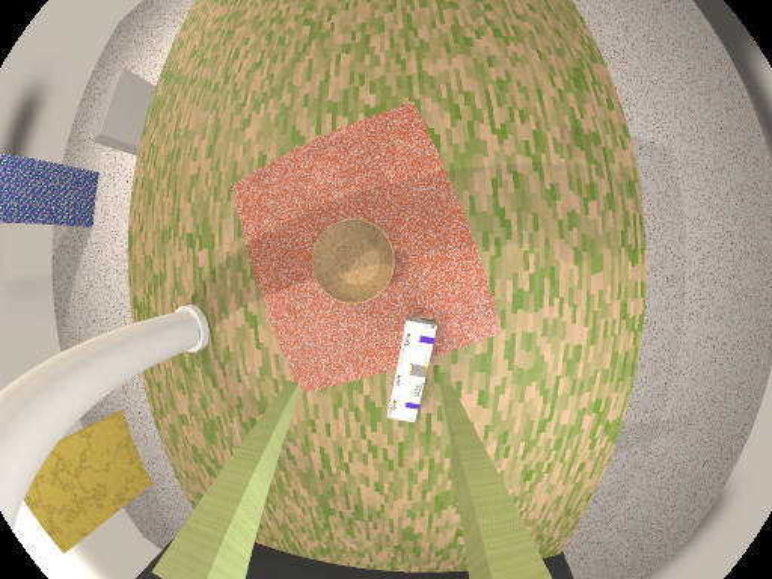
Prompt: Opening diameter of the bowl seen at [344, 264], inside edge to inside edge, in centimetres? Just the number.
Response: 11

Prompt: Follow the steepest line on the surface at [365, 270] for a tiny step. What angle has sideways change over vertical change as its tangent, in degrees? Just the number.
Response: 89

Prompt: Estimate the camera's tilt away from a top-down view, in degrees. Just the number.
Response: 8

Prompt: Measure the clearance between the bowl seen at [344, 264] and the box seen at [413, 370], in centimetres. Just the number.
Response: 5

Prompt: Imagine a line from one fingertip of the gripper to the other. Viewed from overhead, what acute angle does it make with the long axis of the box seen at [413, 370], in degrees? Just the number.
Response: 81

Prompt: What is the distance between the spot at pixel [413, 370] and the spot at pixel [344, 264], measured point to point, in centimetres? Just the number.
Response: 18

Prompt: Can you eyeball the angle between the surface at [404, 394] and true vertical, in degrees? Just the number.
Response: 90

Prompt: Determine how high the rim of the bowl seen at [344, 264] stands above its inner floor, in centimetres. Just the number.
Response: 3

